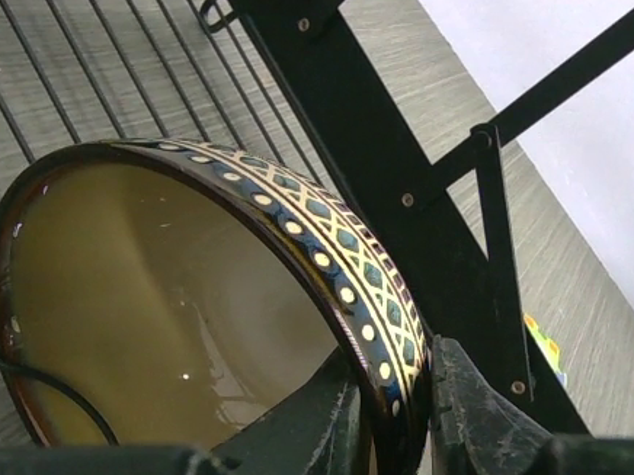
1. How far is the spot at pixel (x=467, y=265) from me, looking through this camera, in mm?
~271 mm
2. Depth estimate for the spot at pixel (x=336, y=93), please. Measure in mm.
~295 mm
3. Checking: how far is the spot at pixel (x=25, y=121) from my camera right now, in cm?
~24.0 cm
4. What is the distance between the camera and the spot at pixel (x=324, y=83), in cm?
~29.8 cm
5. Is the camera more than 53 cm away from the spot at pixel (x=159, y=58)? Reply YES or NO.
NO
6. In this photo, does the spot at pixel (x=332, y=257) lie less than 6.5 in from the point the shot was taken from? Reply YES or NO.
YES
